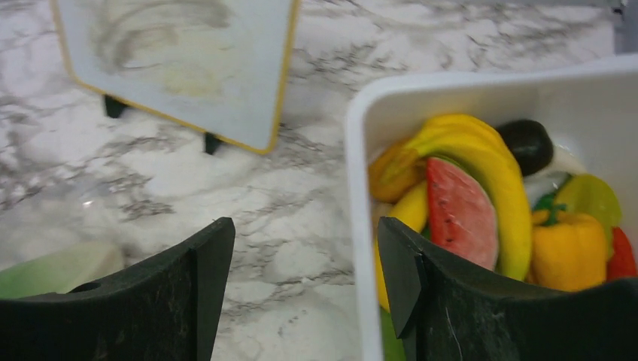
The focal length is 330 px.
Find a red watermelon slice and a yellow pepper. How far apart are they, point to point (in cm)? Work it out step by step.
Red watermelon slice: pixel (461, 221), depth ≈ 30.1 cm
Yellow pepper: pixel (568, 267), depth ≈ 29.2 cm
Difference in the image plane ≈ 10.3 cm
Depth difference = 30.1 - 29.2 = 0.9 cm
Straight-line distance = √(difference in the image plane² + depth difference²) = √(10.3² + 0.9²) = 10.3 cm
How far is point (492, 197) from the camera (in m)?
0.301
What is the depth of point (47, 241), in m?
0.419
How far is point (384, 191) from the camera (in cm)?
35.7
